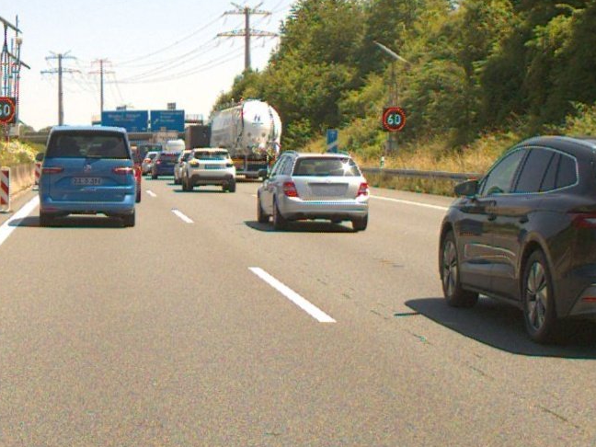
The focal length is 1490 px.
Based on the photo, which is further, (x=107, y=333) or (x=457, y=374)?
(x=107, y=333)

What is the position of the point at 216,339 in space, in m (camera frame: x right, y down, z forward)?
(-0.65, 0.88, 11.87)

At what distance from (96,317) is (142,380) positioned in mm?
3388

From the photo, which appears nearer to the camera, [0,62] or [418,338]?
[418,338]

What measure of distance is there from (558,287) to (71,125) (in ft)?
58.3

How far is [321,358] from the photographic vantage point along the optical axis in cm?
1120

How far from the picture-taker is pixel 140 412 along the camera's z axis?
8.61 metres

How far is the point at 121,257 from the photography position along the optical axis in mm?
20412

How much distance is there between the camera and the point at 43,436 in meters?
7.81

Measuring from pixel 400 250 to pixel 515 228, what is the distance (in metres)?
9.69

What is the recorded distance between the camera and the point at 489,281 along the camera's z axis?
13.8 metres

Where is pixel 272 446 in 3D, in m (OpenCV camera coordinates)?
(-0.14, 1.09, 7.76)

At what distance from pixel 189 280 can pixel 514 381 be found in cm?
751

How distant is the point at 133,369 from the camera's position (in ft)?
34.1

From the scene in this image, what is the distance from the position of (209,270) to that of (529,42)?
48870 mm

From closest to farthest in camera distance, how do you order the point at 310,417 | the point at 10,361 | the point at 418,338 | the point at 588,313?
the point at 310,417 < the point at 10,361 < the point at 588,313 < the point at 418,338

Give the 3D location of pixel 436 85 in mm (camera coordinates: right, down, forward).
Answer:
(7122, -6918, 78979)

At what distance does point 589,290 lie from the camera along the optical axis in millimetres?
11490

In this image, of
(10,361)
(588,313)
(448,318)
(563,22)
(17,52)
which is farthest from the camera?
(17,52)

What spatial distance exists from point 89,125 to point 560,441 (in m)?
21.1

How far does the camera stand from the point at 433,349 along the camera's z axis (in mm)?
11771

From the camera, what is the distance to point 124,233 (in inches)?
1038

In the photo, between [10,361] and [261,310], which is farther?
[261,310]
